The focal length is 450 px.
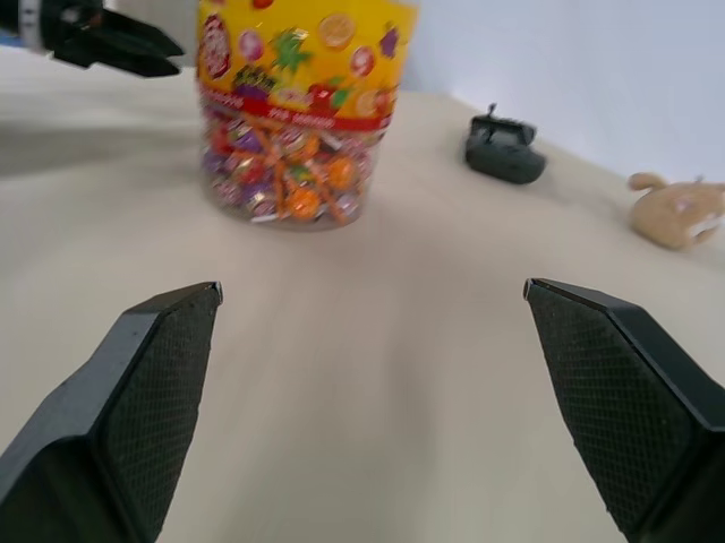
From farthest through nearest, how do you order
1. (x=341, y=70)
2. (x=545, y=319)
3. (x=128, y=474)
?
(x=341, y=70)
(x=545, y=319)
(x=128, y=474)

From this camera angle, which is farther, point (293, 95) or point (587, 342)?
point (293, 95)

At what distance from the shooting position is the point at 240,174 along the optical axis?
1.049ft

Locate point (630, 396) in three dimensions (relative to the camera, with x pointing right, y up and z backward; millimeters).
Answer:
(41, -19, -67)

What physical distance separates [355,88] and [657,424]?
0.267 meters

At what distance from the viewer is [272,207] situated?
332mm

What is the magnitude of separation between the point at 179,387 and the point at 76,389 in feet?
0.063

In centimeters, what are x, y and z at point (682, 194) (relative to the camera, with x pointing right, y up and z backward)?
(34.8, 8.1, -47.1)

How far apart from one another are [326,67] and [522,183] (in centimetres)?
35.8

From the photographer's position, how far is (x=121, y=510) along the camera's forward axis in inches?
2.37

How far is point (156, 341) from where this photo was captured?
6.9cm

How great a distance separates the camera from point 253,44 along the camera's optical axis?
10.41 inches

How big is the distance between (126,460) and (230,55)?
0.270 meters

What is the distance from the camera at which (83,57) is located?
1.176ft

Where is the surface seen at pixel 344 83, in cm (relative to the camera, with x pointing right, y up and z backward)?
(-0.8, 11.8, -28.1)

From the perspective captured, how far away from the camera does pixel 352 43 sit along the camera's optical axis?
26.7 cm

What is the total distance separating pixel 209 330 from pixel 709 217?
0.551m

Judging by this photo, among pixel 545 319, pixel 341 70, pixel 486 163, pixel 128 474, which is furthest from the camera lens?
pixel 486 163

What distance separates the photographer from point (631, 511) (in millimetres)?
66

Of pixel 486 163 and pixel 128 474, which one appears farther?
pixel 486 163

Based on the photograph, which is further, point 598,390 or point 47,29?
point 47,29

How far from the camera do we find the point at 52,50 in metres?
0.354

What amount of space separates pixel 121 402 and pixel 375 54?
0.887ft
